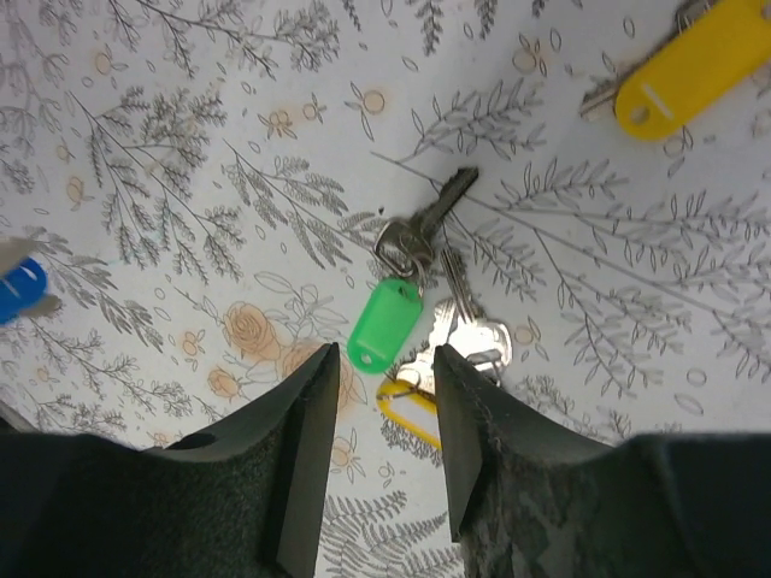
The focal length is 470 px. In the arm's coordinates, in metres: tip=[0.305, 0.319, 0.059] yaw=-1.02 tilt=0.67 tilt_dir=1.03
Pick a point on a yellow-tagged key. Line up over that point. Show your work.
Yellow-tagged key: at (727, 45)
Where the gripper would land: (431, 305)
Gap right in the picture ~ 0.088 m
Gap up in the picture ~ 0.090 m
Picture right, in the arm's axes = (cos(yaw), sin(yaw)) = (cos(-1.02), sin(-1.02)) = (0.523, -0.852)
Picture up, in the arm's axes = (-sin(yaw), cos(yaw)) = (0.852, 0.523)
Move = gap right * picture right + gap up * picture up = 0.088 * (0.523, -0.852) + 0.090 * (0.852, 0.523) = (0.123, -0.028) m
New position = tip + move = (0.305, 0.319) + (0.123, -0.028) = (0.428, 0.291) m
Distance to move = sqrt(0.123**2 + (-0.028)**2) = 0.126 m
Lined up to begin with (within 0.02 m)? 0.126 >= 0.02, so no
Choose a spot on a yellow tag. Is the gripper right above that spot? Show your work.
Yellow tag: at (413, 412)
Where the gripper would land: (431, 305)
Gap right in the picture ~ -0.007 m
Gap up in the picture ~ -0.049 m
Picture right, in the arm's axes = (cos(yaw), sin(yaw)) = (cos(-1.02), sin(-1.02)) = (0.523, -0.852)
Picture up, in the arm's axes = (-sin(yaw), cos(yaw)) = (0.852, 0.523)
Move = gap right * picture right + gap up * picture up = -0.007 * (0.523, -0.852) + (-0.049) * (0.852, 0.523) = (-0.045, -0.020) m
New position = tip + move = (0.305, 0.319) + (-0.045, -0.020) = (0.260, 0.299) m
Distance to move = sqrt((-0.045)**2 + (-0.020)**2) = 0.049 m
Lined up (within 0.02 m)? 0.049 >= 0.02, so no
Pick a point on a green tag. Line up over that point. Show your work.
Green tag: at (392, 312)
Where the gripper would land: (431, 305)
Gap right in the picture ~ -0.017 m
Gap up in the picture ~ -0.004 m
Picture right, in the arm's axes = (cos(yaw), sin(yaw)) = (cos(-1.02), sin(-1.02)) = (0.523, -0.852)
Picture up, in the arm's axes = (-sin(yaw), cos(yaw)) = (0.852, 0.523)
Move = gap right * picture right + gap up * picture up = -0.017 * (0.523, -0.852) + (-0.004) * (0.852, 0.523) = (-0.012, 0.012) m
New position = tip + move = (0.305, 0.319) + (-0.012, 0.012) = (0.293, 0.331) m
Distance to move = sqrt((-0.012)**2 + 0.012**2) = 0.017 m
Lined up to begin with (within 0.02 m)? 0.017 < 0.02, so yes
